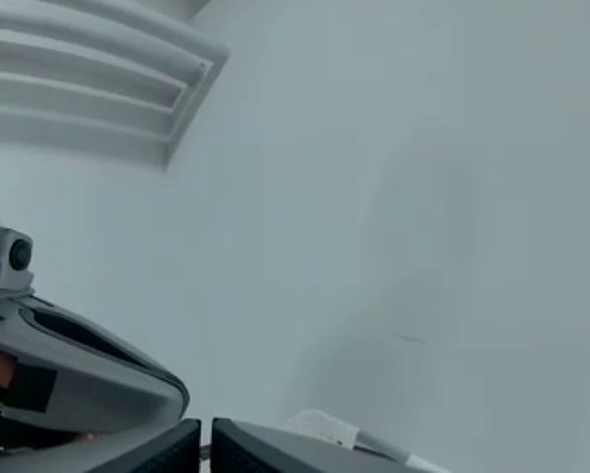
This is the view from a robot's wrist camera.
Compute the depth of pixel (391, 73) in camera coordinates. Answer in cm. about 70.5 centimeters
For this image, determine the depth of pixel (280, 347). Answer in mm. about 816 millimeters
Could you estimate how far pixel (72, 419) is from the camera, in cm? about 6.4 centimeters
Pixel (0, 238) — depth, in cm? about 8.7 centimeters
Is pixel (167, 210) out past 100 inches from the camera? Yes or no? no
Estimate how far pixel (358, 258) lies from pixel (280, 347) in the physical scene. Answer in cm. about 36.2 centimeters
